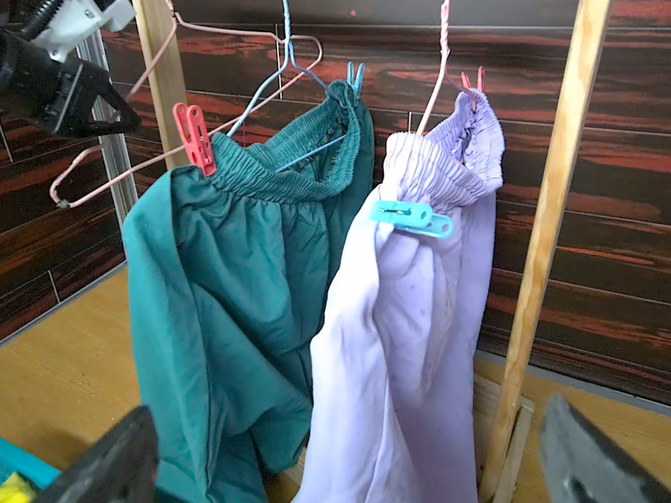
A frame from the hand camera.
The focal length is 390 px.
If you kept only the pixel columns with index above width / 2, would the red clothespin at (189,117) still be visible?
(A) no (B) yes
A
Which side of the red clothespin at (189,117) is the light blue clothespin at (417,219) not on, left or right?
(A) left (B) right
A
Which edge of the light blue clothespin at (417,219), left or right as the camera sees it, should a person grab to hold it at the end farthest from the gripper?
(A) left (B) right
B
